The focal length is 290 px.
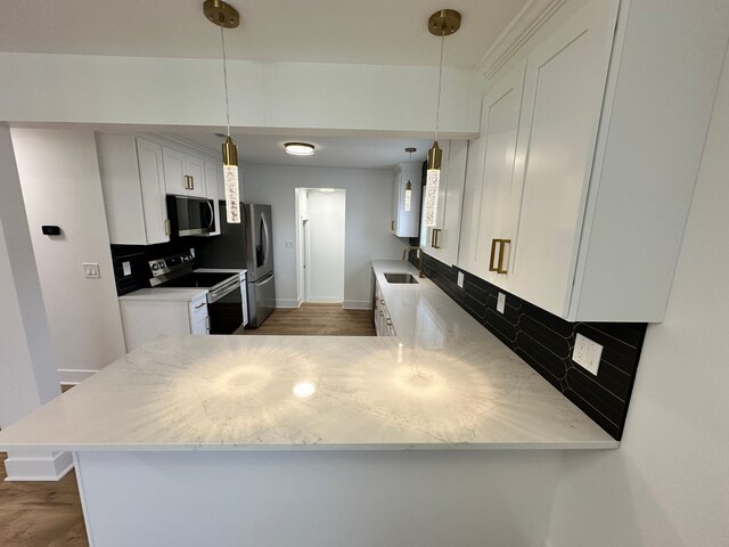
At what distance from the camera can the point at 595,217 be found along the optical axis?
2.60ft

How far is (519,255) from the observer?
1078 millimetres

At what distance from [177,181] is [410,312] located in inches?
110

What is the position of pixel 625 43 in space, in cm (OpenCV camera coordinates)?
(64, -56, 70)

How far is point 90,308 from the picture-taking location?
8.89 feet

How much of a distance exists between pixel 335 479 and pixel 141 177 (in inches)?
115

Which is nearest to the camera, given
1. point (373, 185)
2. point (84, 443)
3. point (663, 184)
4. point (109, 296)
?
point (663, 184)

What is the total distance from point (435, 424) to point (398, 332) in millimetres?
917

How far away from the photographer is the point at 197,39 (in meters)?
1.29

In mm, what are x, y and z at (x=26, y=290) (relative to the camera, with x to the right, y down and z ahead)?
(-2057, 101, 1747)

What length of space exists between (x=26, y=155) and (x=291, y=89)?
268cm

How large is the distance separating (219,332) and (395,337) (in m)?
2.45

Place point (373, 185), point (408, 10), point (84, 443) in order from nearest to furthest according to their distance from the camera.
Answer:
point (84, 443) < point (408, 10) < point (373, 185)

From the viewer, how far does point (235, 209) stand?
1159 millimetres

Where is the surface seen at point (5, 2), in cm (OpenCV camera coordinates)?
(-135, -102, 108)

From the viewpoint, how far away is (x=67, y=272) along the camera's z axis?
2643 mm

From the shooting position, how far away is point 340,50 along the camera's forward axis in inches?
53.3

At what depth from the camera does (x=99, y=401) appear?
1126 millimetres

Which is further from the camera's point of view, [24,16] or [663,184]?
[24,16]

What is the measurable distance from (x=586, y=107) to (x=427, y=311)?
175 centimetres

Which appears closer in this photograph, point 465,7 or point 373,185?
point 465,7

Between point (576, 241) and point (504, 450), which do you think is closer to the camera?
point (576, 241)

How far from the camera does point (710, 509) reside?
717mm
